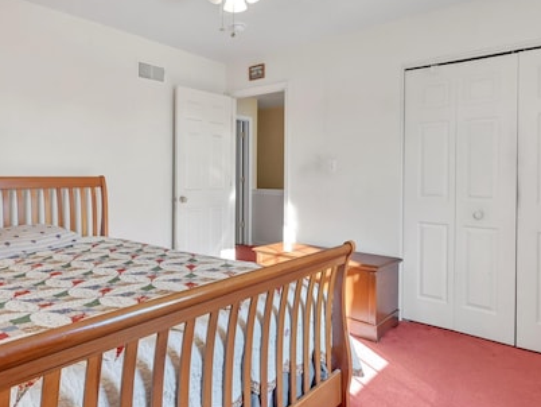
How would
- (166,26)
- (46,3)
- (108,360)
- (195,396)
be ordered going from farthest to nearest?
(166,26), (46,3), (195,396), (108,360)

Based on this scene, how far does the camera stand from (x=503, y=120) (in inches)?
119

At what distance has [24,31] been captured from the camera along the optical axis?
9.11ft

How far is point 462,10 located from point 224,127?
240cm

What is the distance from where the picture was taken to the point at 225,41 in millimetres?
3764

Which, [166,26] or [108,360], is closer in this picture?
[108,360]

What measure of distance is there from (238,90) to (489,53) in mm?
2422

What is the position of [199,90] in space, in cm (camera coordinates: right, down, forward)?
(-74, -116, 406)

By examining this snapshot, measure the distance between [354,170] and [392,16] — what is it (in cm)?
130

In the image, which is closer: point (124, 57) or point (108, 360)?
point (108, 360)

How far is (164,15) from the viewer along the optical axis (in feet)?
10.1

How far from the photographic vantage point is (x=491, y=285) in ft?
10.3

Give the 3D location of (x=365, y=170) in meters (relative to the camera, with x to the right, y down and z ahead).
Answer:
(0.81, -0.30, 3.62)

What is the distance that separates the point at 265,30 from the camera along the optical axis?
3.51 m

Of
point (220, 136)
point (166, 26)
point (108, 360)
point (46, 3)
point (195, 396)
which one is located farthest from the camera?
point (220, 136)

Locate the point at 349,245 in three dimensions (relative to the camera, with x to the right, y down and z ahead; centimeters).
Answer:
(35, 18, 189)

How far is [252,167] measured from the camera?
20.8ft

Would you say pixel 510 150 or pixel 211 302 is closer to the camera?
pixel 211 302

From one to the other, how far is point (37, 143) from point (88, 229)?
77cm

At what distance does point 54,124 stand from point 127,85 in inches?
30.9

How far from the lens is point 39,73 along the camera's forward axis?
2.89m

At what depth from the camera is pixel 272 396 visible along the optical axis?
1.59 metres

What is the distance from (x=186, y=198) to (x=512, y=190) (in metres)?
2.70
